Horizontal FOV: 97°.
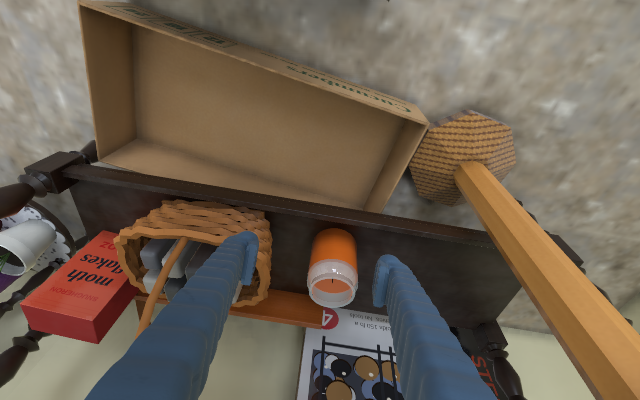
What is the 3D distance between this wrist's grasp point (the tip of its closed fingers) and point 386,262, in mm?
72

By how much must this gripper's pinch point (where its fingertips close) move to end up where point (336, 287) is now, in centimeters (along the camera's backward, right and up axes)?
(-23.2, 3.5, -9.3)

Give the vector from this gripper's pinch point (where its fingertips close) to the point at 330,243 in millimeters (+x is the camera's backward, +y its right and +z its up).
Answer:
(-228, 24, -11)

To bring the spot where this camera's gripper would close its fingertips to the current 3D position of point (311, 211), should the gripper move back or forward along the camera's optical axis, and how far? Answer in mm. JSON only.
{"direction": "forward", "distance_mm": 227}

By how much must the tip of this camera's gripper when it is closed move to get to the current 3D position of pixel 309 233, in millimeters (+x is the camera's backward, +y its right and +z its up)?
(-284, -17, 1)

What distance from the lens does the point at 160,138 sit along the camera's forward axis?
670 mm

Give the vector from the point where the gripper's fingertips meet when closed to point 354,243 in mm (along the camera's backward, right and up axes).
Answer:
(-260, 71, -16)

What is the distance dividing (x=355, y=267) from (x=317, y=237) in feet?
0.323

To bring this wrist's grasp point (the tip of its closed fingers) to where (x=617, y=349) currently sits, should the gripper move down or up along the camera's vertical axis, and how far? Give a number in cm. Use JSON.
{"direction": "down", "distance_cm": 6.2}

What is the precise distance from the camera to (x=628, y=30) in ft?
1.625

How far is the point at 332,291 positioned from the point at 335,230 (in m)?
0.114

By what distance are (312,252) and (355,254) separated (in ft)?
0.264

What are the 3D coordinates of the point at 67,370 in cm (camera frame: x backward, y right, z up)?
(-66.4, -58.6, -39.6)

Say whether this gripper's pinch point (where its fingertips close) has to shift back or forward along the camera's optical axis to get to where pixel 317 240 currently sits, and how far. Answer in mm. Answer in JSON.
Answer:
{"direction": "forward", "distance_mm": 255}

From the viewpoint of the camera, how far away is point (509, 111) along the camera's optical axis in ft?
1.910

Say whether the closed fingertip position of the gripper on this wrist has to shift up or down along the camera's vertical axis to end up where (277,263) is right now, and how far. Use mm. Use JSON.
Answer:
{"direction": "down", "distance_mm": 72}

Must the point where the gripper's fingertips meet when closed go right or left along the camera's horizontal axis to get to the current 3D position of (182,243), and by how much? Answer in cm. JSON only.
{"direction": "left", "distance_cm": 21.0}

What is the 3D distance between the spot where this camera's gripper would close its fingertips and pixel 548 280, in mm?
264

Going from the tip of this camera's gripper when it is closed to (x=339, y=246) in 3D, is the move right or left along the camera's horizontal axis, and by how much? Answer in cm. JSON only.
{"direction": "right", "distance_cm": 4.0}

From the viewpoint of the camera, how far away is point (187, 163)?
0.657m
